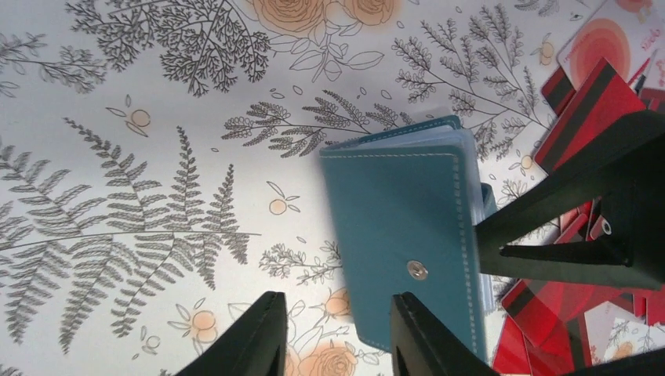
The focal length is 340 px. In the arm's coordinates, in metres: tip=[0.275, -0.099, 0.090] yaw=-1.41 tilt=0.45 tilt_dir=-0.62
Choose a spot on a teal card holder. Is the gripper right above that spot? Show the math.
Teal card holder: at (409, 200)
Going straight down, the gripper lands at: (287, 236)
Error right in the picture ~ 0.038 m
Error up in the picture ~ 0.024 m
Picture right, in the arm's axes = (cos(yaw), sin(yaw)) = (cos(-1.41), sin(-1.41)) = (0.160, -0.987)
Picture up, in the arm's axes = (-sin(yaw), cos(yaw)) = (0.987, 0.160)
Move = error right * picture right + error up * picture up = 0.038 * (0.160, -0.987) + 0.024 * (0.987, 0.160) = (0.030, -0.034) m
Goal = tip + move = (0.275, -0.099) + (0.030, -0.034) = (0.305, -0.133) m
Length of the move = sqrt(0.030**2 + (-0.034)**2) = 0.045 m
Lined up (within 0.02 m)? 0.045 >= 0.02, so no
